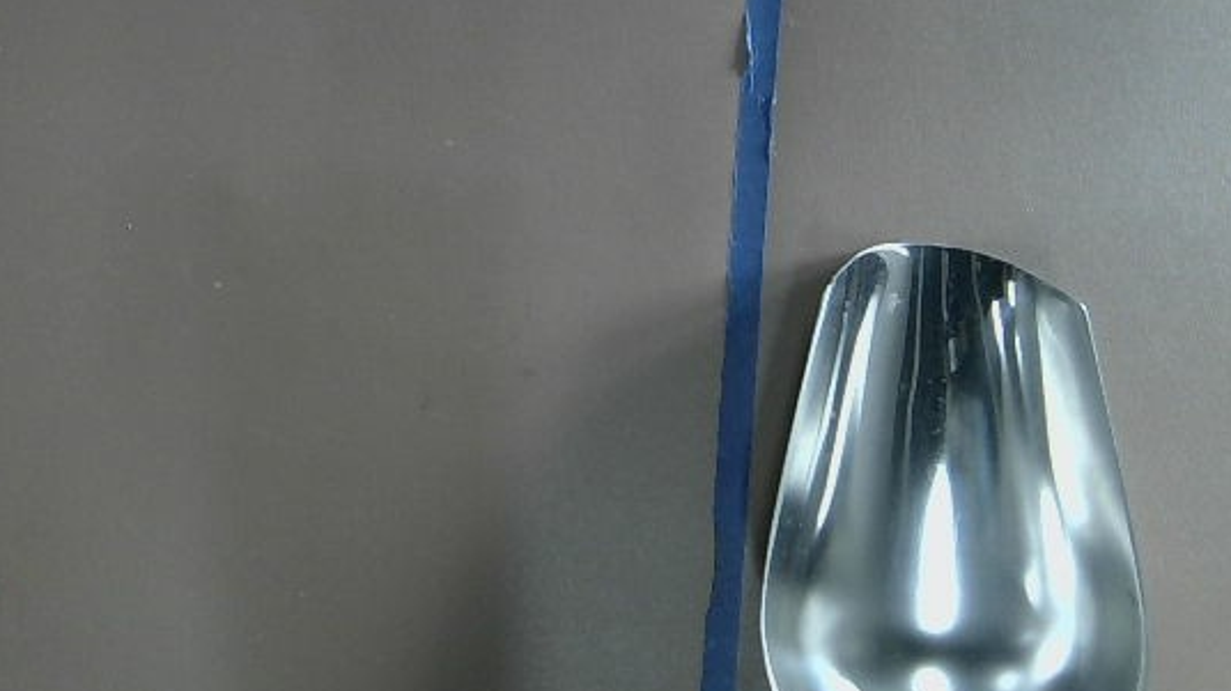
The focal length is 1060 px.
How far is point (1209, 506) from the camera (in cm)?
30.5
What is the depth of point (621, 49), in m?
0.312
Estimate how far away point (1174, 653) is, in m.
0.308
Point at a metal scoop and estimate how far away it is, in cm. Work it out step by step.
Position in the image: (951, 611)
Edges: (779, 502), (1124, 502)
Apparent span = 1124 - 779 = 345 px
Actual span ≈ 9.3 cm
Depth = focal length · actual span / apparent span = 1060 · 9.3 / 345 = 28.6 cm
